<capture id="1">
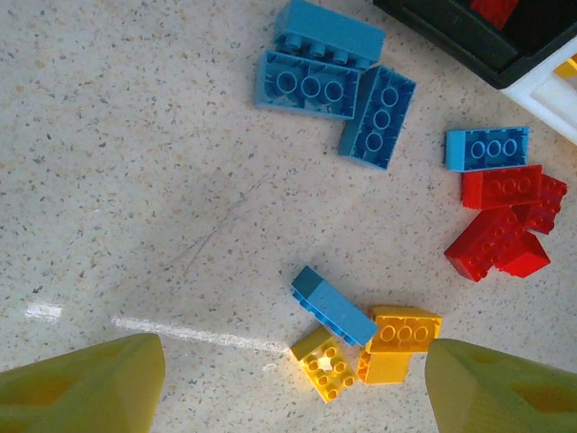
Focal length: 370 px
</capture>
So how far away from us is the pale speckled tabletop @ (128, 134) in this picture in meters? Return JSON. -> {"value_m": 0.227}
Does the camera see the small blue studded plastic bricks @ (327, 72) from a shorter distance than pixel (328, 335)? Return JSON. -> {"value": true}
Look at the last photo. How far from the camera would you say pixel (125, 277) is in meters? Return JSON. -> {"value_m": 0.241}
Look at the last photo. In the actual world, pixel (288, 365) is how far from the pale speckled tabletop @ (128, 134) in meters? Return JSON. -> {"value_m": 0.204}
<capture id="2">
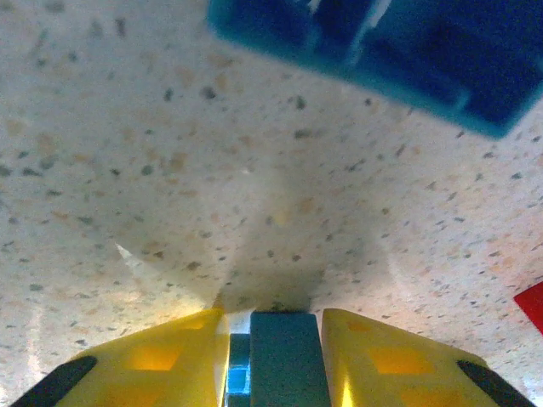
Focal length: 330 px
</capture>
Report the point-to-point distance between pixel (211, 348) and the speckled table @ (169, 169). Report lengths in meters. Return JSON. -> {"value_m": 0.039}
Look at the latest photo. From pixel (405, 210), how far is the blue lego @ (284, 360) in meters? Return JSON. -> {"value_m": 0.046}
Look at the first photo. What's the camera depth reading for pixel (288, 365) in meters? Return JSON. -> {"value_m": 0.291}
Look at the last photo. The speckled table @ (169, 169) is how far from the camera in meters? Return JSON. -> {"value_m": 0.058}
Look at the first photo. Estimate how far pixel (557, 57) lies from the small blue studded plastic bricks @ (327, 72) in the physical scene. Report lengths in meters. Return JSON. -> {"value_m": 0.159}
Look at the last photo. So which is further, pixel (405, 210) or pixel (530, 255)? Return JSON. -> {"value": "pixel (530, 255)"}
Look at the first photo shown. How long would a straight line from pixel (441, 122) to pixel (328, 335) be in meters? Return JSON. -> {"value_m": 0.188}
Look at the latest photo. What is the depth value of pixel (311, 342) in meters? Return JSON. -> {"value_m": 0.086}
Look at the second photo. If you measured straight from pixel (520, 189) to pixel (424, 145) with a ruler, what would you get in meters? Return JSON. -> {"value_m": 0.032}
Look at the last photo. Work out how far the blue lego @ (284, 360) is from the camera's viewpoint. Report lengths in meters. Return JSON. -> {"value_m": 0.081}
